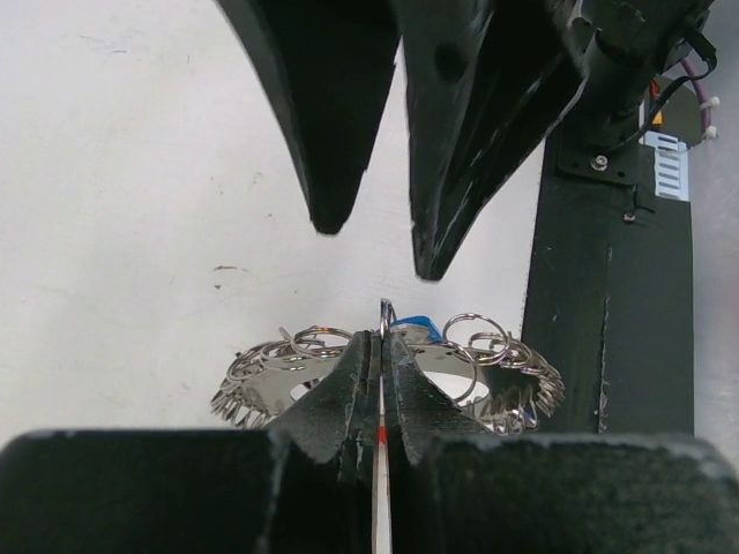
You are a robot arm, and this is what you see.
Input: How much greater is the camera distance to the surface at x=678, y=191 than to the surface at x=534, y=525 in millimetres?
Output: 392 millimeters
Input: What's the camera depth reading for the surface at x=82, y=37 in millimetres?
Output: 498 millimeters
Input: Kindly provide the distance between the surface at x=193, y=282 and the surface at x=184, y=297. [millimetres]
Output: 14 millimeters
